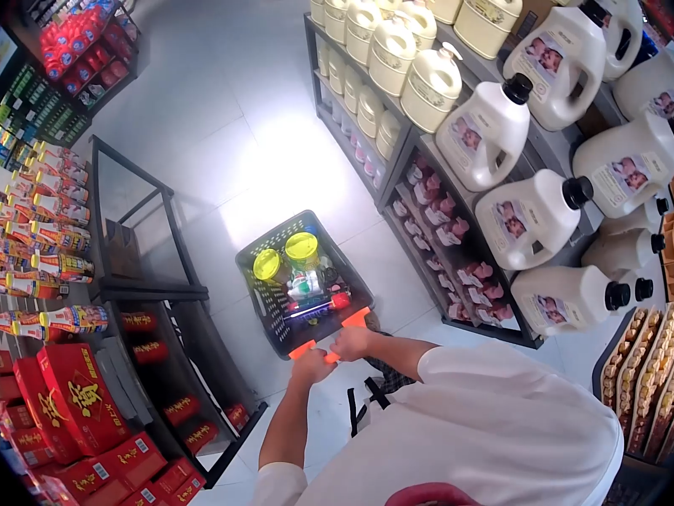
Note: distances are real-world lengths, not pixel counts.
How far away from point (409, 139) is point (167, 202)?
60.15 inches

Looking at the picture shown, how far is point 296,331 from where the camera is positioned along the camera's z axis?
3.378ft

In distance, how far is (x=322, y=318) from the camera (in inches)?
42.57

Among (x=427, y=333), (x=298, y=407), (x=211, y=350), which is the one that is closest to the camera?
(x=298, y=407)

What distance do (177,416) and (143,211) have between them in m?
1.420

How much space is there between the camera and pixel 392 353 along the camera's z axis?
0.507 m

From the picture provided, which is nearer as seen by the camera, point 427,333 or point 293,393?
point 293,393

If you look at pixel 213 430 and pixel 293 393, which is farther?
pixel 213 430

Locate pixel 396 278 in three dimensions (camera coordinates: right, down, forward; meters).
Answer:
(0.338, 0.148, 1.465)

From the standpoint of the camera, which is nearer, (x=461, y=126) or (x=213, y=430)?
(x=461, y=126)

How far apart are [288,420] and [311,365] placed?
0.180 metres

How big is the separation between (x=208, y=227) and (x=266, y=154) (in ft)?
2.027

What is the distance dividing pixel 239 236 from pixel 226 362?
0.770 metres

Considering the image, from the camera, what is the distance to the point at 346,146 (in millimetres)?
1476

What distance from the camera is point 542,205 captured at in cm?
38.2

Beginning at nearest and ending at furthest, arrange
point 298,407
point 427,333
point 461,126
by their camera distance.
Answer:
point 298,407, point 461,126, point 427,333

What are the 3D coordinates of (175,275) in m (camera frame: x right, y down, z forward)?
(-0.995, 0.149, 1.390)

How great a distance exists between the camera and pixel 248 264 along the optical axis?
105.8 centimetres

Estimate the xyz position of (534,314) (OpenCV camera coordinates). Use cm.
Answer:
(52.6, 17.3, 53.7)

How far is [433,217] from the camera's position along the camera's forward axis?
95.3 centimetres

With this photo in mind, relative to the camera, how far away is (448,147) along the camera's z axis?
2.036ft

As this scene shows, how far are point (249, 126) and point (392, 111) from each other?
1.245 m

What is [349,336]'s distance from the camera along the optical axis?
1.973ft
